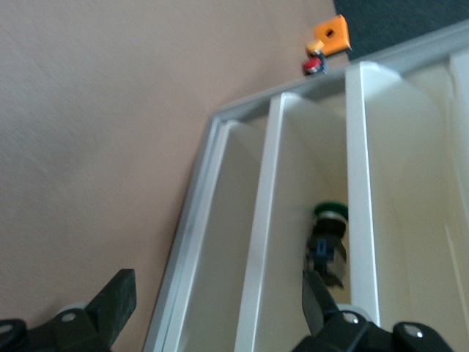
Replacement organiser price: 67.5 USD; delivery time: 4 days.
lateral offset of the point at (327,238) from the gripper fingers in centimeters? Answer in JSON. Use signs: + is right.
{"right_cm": 9.6}
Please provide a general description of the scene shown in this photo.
The photo shows a pale tray divided into several long compartments, resting on a light brownish-pink surface. A dark object with a green top lies in one of the compartments, and a small group of orange, red and dark items sits near the far edge of the tray. Two black gripper fingers are visible at the bottom of the view.
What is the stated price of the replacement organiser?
The stated price of the replacement organiser is 67.5 USD.
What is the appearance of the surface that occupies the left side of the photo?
It is a plain, light brownish-pink surface.
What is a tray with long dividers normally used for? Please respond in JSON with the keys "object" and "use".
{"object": "divided tray", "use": "storing and sorting small items in separate compartments"}
